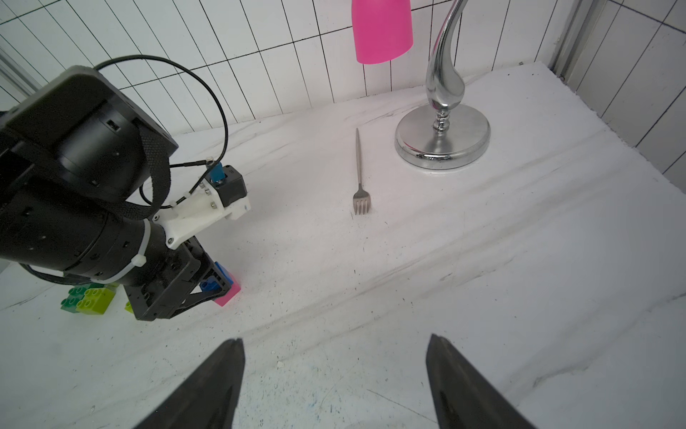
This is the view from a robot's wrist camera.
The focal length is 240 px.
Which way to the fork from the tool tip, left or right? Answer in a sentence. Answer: For the fork, it's right.
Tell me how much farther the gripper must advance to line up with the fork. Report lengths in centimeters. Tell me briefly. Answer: Looks like 28.1 centimetres.
